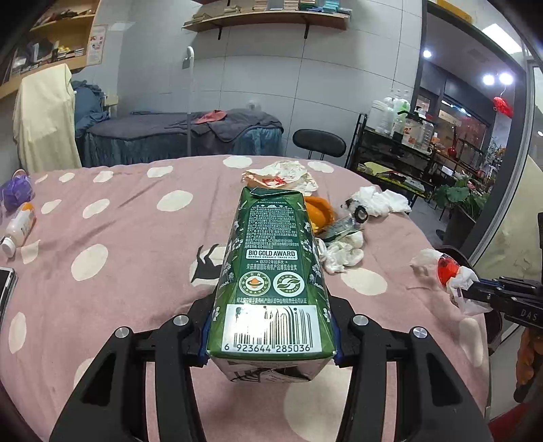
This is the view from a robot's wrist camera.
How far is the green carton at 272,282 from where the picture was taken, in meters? Around 0.082 m
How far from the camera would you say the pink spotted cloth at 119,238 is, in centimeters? Around 24.9 cm
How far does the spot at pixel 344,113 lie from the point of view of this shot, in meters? Around 1.106 m
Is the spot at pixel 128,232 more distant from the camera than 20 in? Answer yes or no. No
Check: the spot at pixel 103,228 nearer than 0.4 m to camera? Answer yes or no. Yes
